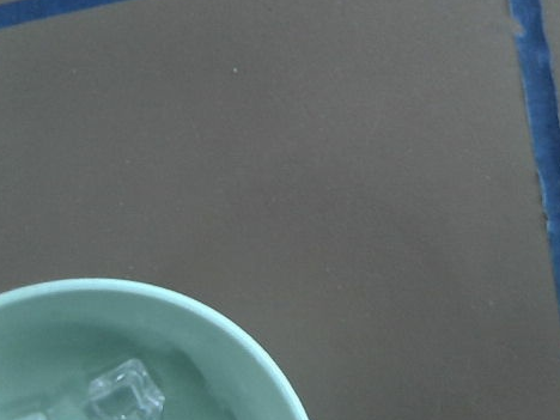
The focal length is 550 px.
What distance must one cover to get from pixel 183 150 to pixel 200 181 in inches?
0.53

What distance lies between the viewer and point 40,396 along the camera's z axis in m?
0.180

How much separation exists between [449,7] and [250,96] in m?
0.074

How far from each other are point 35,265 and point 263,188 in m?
0.092

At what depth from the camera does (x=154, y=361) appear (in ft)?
0.603

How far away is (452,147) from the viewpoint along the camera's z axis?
0.184 metres

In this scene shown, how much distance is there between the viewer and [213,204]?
197 millimetres

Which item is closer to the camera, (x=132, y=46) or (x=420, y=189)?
(x=420, y=189)

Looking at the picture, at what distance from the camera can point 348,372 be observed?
0.182 metres

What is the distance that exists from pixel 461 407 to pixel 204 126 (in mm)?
129

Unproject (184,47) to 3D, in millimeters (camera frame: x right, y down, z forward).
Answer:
(-35, -60, 206)

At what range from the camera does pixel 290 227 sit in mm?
191

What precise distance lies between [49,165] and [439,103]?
14.4cm

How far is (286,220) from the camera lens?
0.192m

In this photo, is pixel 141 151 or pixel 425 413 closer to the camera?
pixel 425 413

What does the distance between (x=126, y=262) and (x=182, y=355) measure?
0.041 m

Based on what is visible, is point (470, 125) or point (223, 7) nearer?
point (470, 125)

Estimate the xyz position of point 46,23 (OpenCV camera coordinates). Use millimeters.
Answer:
(-92, -73, 219)

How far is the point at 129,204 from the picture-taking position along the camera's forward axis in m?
0.203

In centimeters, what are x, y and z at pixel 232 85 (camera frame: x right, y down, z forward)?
(-1.7, -4.5, 20.1)

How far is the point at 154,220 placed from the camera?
200 millimetres
